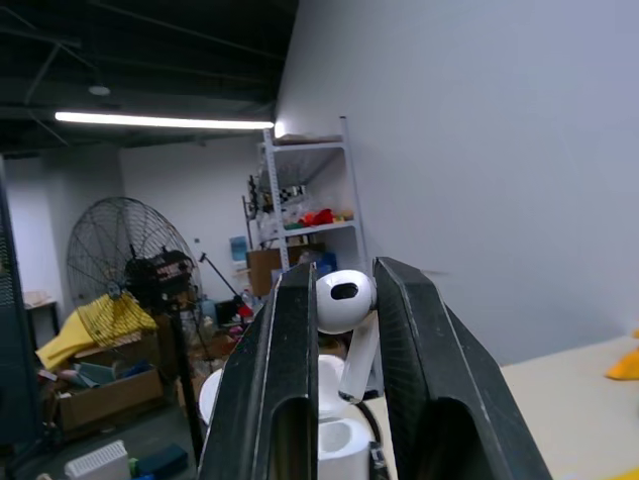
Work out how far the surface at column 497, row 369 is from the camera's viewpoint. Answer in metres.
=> 0.063 metres
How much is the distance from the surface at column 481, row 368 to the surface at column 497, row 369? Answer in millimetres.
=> 3 millimetres
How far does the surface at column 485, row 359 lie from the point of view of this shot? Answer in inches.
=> 2.5 inches
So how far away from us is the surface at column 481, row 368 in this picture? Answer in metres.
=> 0.062 metres
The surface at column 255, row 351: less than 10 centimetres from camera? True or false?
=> true
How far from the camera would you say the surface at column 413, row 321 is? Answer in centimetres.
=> 7.0 centimetres
